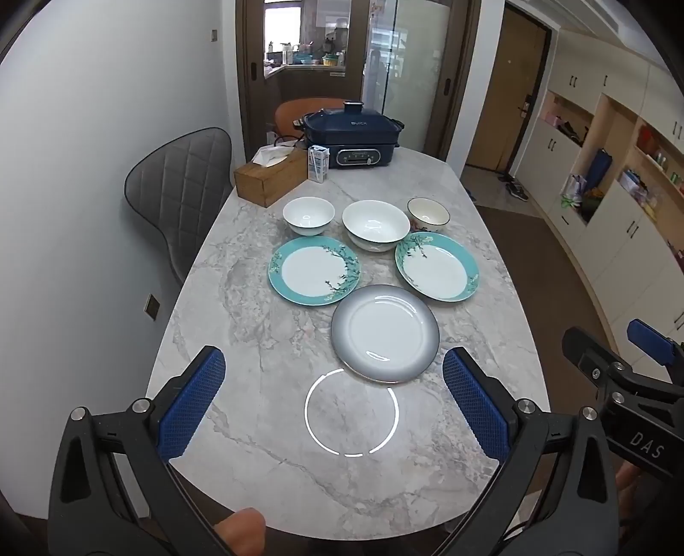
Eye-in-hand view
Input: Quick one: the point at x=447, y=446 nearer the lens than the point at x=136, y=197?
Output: yes
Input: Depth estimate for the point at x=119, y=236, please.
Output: Maybe 0.739 meters.
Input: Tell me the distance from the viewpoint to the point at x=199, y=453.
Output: Its depth is about 0.330 meters.
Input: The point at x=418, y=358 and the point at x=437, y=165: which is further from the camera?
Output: That would be the point at x=437, y=165.
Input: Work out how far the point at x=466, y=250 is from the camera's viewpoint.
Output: I'd estimate 0.617 meters.
